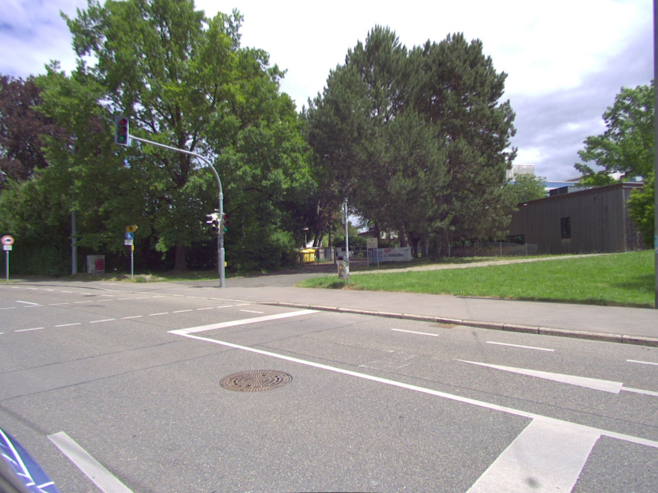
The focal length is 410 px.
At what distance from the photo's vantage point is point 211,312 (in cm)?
1144

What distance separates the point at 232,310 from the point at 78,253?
2401 cm

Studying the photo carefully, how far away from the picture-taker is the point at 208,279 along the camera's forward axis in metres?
26.2

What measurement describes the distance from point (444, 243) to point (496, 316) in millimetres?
24236

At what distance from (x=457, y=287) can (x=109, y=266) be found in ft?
90.6

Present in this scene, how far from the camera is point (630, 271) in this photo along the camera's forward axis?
14.2 meters

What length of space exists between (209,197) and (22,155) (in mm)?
24301

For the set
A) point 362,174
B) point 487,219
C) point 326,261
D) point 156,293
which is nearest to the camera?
point 156,293

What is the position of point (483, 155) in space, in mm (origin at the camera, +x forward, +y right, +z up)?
(28610, 10871, 6194)

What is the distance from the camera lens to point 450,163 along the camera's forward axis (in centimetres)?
2899

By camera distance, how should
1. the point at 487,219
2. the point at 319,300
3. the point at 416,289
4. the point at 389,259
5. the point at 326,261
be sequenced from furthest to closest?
the point at 326,261 → the point at 389,259 → the point at 487,219 → the point at 416,289 → the point at 319,300

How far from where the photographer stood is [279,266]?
30582 mm

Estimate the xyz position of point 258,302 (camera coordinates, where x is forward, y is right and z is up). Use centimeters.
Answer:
(1354, -230, -177)

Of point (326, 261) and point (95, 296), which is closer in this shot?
point (95, 296)

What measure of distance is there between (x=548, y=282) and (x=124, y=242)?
2411 cm

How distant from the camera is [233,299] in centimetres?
1437

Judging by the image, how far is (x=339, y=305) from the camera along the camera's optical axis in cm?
1155

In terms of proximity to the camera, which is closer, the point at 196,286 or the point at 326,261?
the point at 196,286

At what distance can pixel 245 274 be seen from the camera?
1094 inches

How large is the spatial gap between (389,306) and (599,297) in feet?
17.0

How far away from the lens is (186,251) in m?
31.3

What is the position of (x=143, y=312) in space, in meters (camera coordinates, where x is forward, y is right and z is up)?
(11.21, -5.00, -1.75)

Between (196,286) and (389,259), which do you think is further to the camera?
(389,259)
